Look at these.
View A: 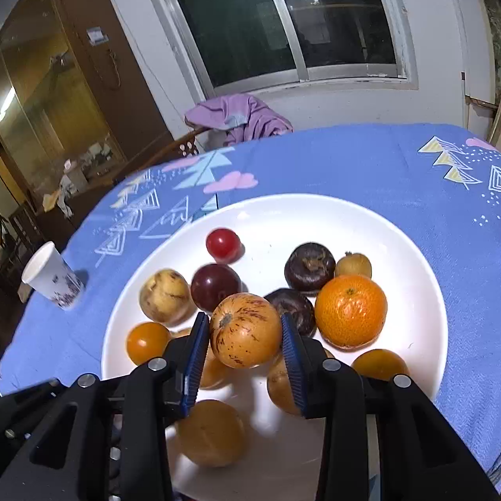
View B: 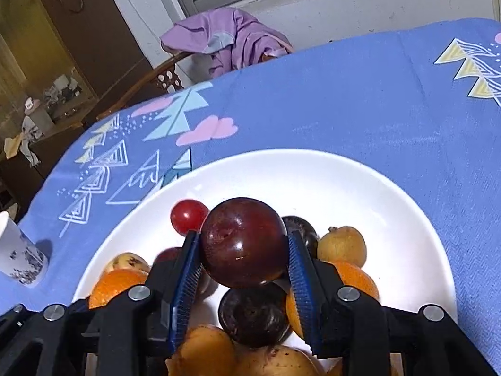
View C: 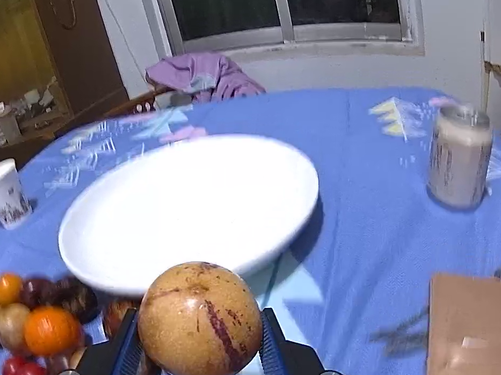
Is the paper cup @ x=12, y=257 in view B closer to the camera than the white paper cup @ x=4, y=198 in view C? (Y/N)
Y

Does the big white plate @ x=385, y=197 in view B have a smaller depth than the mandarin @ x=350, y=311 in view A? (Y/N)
N

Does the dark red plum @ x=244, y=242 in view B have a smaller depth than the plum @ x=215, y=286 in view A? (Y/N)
Y

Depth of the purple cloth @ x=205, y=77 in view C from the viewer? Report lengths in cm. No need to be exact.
108

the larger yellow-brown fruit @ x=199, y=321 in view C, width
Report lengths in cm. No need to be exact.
4

